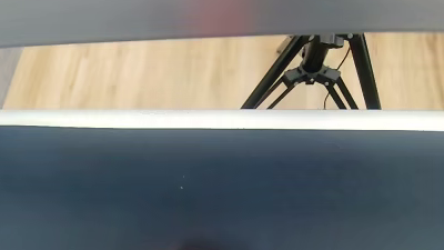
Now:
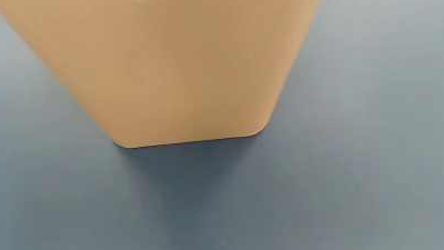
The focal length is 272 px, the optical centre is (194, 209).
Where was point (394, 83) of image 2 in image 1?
out of view
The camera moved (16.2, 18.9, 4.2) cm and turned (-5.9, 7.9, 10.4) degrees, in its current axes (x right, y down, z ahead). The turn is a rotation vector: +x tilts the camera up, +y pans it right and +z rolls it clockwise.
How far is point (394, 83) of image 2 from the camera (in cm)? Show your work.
Match in image 1: out of view, so can't triangulate
Depth by eye ~ 14.8 cm
